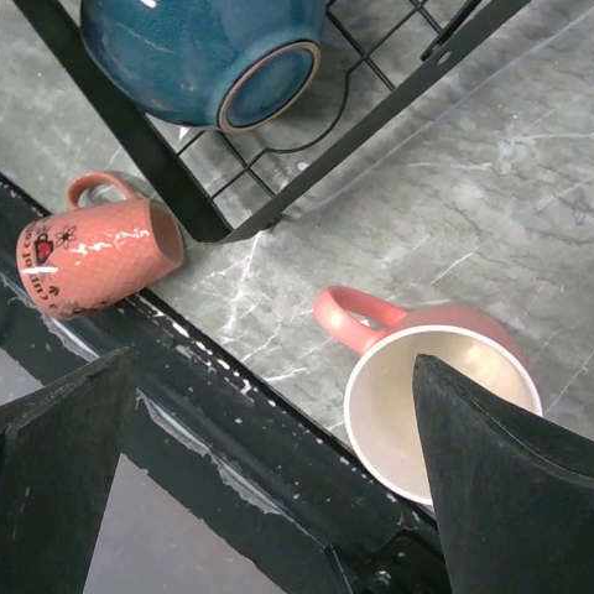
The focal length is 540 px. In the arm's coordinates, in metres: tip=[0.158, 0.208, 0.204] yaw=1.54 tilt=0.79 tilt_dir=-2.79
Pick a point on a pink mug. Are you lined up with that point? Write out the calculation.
Pink mug: at (451, 333)
Going straight down, the gripper lands at: (370, 298)
Error right in the image ≈ 0.040 m
Error up in the image ≈ -0.011 m
Image right, in the arm's axes = (cos(yaw), sin(yaw)) = (cos(1.54), sin(1.54)) = (0.031, 1.000)
Image up, in the arm's axes = (-sin(yaw), cos(yaw)) = (-1.000, 0.031)
Move = error right · image right + error up · image up = 0.040 · (0.031, 1.000) + (-0.011) · (-1.000, 0.031) = (0.012, 0.040) m
Target = tip + move = (0.158, 0.208) + (0.012, 0.040) = (0.170, 0.248) m
Length of the move = √(0.012² + 0.040²) = 0.042 m
Lined up (within 0.02 m)? 0.042 ≥ 0.02, so no
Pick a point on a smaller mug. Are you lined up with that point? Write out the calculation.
Smaller mug: at (102, 250)
Going straight down, the gripper lands at: (370, 298)
Error right in the image ≈ -0.166 m
Error up in the image ≈ 0.019 m
Image right, in the arm's axes = (cos(yaw), sin(yaw)) = (cos(1.54), sin(1.54)) = (0.031, 1.000)
Image up, in the arm's axes = (-sin(yaw), cos(yaw)) = (-1.000, 0.031)
Move = error right · image right + error up · image up = -0.166 · (0.031, 1.000) + 0.019 · (-1.000, 0.031) = (-0.024, -0.165) m
Target = tip + move = (0.158, 0.208) + (-0.024, -0.165) = (0.134, 0.043) m
Length of the move = √((-0.024)² + (-0.165)²) = 0.167 m
Lined up (within 0.02 m)? 0.167 ≥ 0.02, so no
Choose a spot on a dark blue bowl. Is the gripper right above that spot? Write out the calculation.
Dark blue bowl: at (210, 61)
Going straight down, the gripper lands at: (370, 298)
Error right in the image ≈ -0.061 m
Error up in the image ≈ 0.105 m
Image right, in the arm's axes = (cos(yaw), sin(yaw)) = (cos(1.54), sin(1.54)) = (0.031, 1.000)
Image up, in the arm's axes = (-sin(yaw), cos(yaw)) = (-1.000, 0.031)
Move = error right · image right + error up · image up = -0.061 · (0.031, 1.000) + 0.105 · (-1.000, 0.031) = (-0.107, -0.058) m
Target = tip + move = (0.158, 0.208) + (-0.107, -0.058) = (0.051, 0.150) m
Length of the move = √((-0.107)² + (-0.058)²) = 0.122 m
Lined up (within 0.02 m)? 0.122 ≥ 0.02, so no
